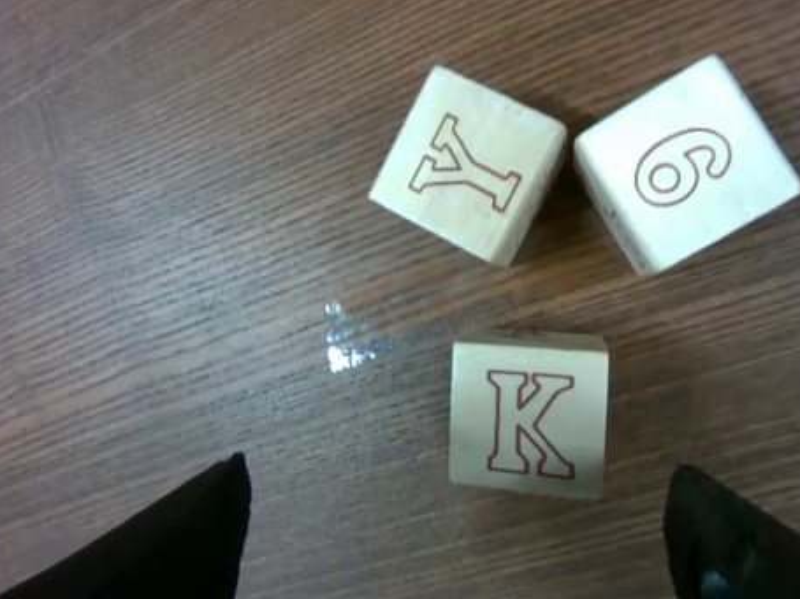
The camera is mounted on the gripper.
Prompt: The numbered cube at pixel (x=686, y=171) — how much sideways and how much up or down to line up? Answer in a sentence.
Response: I'd say 4.2 cm right and 4.6 cm up.

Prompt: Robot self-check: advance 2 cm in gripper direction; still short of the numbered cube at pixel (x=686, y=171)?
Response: yes

